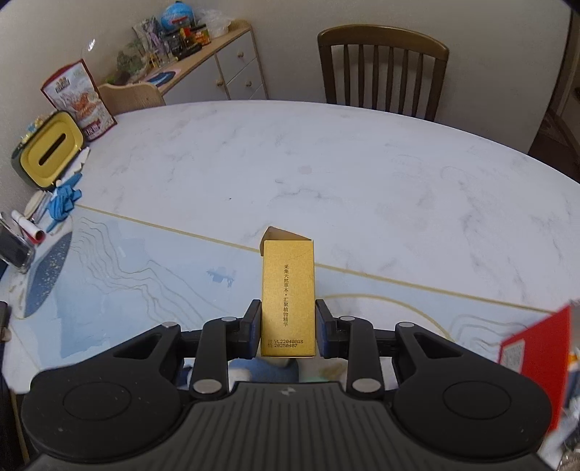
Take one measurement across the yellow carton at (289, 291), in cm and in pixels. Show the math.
True span ≈ 2.6 cm
Edge pixels: (262, 292), (314, 291)
Span in the image = √((314 - 262)² + (292 - 291)²) = 52 px
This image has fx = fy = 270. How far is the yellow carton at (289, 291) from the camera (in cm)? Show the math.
Distance from the camera = focal length · true span / span in the image = 270 · 2.6 / 52 = 13.5 cm
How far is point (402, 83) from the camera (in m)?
0.794
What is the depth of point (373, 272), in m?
0.264
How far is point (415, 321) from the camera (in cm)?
23.0
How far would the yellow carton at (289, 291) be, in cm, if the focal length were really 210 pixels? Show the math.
Distance from the camera = focal length · true span / span in the image = 210 · 2.6 / 52 = 10.5 cm
